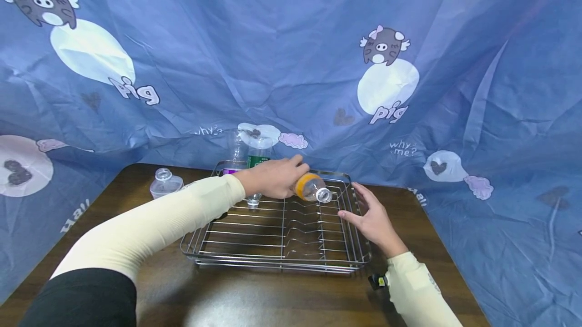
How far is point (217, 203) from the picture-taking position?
0.363 meters

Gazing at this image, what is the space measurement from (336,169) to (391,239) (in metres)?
0.372

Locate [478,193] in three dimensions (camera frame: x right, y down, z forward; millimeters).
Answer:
(478, 83, 589)

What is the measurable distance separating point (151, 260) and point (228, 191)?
1.063ft

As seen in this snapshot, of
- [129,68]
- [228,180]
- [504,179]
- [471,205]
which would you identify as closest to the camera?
[228,180]

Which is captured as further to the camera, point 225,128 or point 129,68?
point 225,128

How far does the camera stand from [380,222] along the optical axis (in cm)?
46.0

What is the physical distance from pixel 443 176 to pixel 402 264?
1.208 ft

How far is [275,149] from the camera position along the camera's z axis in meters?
0.699

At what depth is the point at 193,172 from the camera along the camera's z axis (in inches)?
31.07

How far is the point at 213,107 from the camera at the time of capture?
1.794 feet

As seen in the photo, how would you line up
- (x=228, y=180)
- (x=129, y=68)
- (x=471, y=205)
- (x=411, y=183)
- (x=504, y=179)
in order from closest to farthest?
(x=228, y=180) < (x=129, y=68) < (x=504, y=179) < (x=471, y=205) < (x=411, y=183)

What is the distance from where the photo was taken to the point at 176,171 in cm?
79.7

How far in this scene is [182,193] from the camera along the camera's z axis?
1.122 feet

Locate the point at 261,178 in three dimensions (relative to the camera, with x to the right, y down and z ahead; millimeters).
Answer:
(-60, 31, 436)

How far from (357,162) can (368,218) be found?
33.1cm

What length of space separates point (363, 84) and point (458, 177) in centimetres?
39.2

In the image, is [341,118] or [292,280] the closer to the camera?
[292,280]

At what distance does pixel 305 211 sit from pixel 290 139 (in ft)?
0.792

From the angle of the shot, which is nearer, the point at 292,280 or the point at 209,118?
the point at 292,280

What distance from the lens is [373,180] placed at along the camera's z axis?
2.802ft

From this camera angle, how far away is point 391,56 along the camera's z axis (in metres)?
0.485

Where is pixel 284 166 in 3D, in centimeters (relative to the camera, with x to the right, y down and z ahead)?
(-1.8, 0.5, 46.1)
